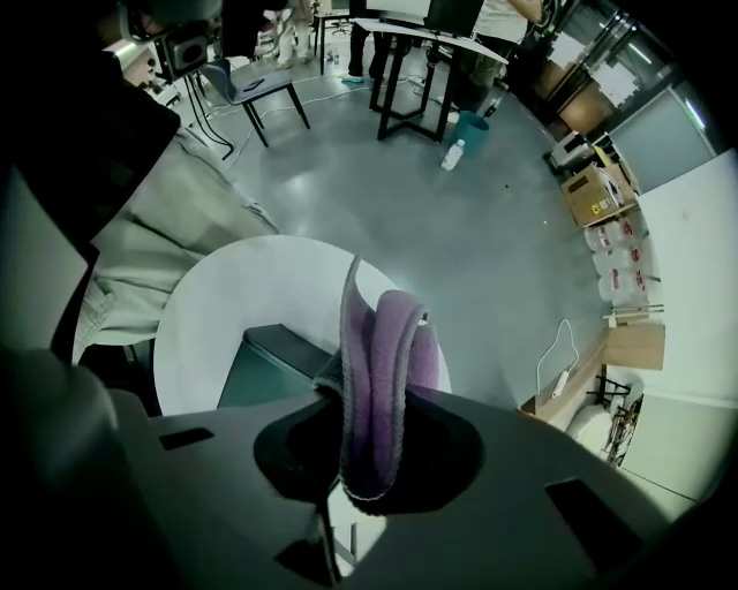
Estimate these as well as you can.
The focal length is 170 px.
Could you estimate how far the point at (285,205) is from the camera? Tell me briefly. The point at (285,205) appears at a camera distance of 90.1 centimetres.
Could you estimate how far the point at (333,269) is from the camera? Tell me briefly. The point at (333,269) appears at a camera distance of 20.8 centimetres.
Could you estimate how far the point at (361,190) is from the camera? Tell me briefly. The point at (361,190) appears at a camera distance of 93.9 centimetres.
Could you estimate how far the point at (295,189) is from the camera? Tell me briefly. The point at (295,189) appears at a camera distance of 91.5 centimetres.
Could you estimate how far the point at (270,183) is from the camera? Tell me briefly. The point at (270,183) appears at a camera distance of 90.9 centimetres.
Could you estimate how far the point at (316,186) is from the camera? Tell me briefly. The point at (316,186) appears at a camera distance of 92.5 centimetres.
